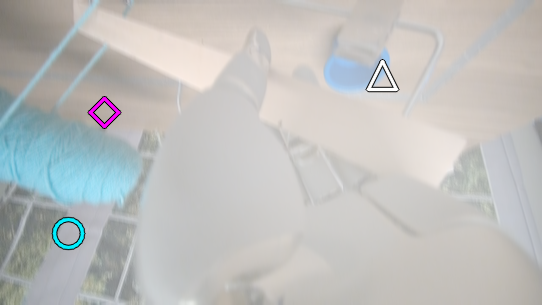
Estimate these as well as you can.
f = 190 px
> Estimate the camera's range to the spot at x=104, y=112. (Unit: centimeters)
60.0 cm
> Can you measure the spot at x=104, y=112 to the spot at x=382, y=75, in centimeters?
75.7 cm
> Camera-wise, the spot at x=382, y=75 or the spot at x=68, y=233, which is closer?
the spot at x=382, y=75
